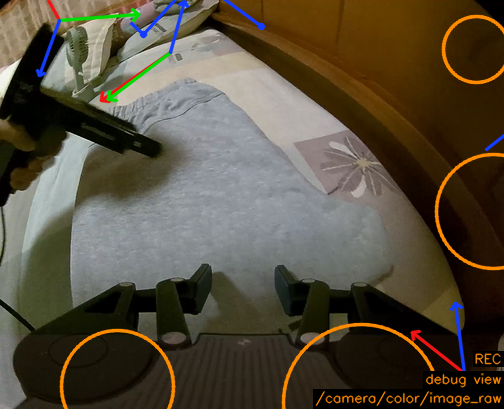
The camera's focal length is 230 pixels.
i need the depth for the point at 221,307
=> 160 mm
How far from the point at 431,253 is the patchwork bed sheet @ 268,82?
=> 375 mm
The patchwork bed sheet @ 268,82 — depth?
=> 377 mm
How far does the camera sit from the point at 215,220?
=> 194 mm
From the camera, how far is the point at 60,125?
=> 141 mm
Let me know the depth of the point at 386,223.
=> 207 mm
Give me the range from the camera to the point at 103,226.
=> 201 mm
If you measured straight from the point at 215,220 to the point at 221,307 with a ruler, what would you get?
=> 71 mm
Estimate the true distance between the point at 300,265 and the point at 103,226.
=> 187 mm
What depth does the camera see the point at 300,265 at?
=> 170 mm
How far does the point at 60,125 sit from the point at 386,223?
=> 319 mm
